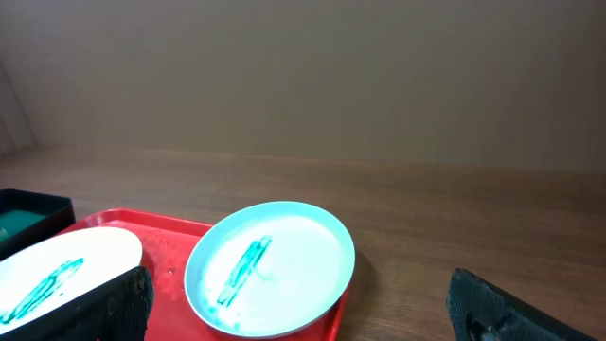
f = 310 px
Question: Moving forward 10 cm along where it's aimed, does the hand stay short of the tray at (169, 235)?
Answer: Yes

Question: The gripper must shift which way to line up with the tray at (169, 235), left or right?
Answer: Left

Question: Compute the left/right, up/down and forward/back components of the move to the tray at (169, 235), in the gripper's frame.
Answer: 18.7 cm to the left, then 19.3 cm down, then 28.1 cm forward

